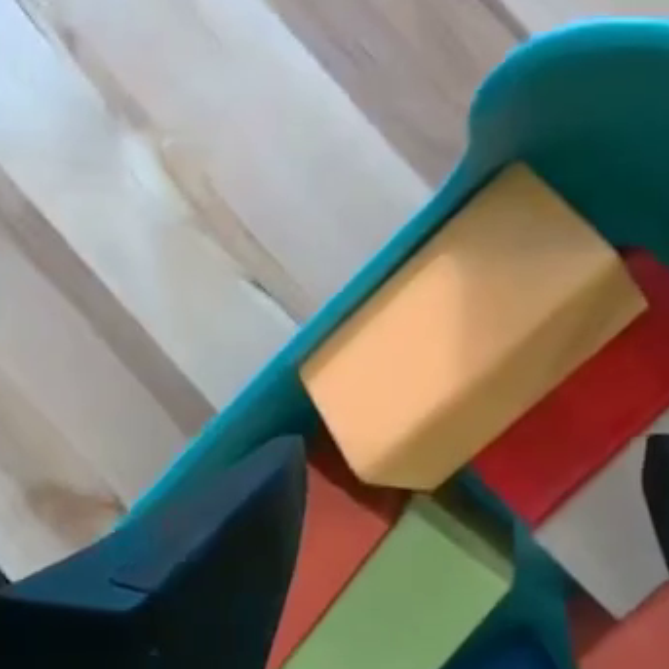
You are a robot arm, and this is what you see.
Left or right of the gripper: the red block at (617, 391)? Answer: Right
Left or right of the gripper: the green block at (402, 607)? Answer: Left
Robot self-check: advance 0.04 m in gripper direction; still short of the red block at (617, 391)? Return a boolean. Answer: False
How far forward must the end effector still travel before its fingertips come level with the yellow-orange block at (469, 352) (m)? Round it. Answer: Approx. 0.02 m
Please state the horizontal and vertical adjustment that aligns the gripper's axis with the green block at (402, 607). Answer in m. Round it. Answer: 0.02 m left, 0.06 m down
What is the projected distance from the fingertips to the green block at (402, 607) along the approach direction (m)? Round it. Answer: Approx. 0.03 m
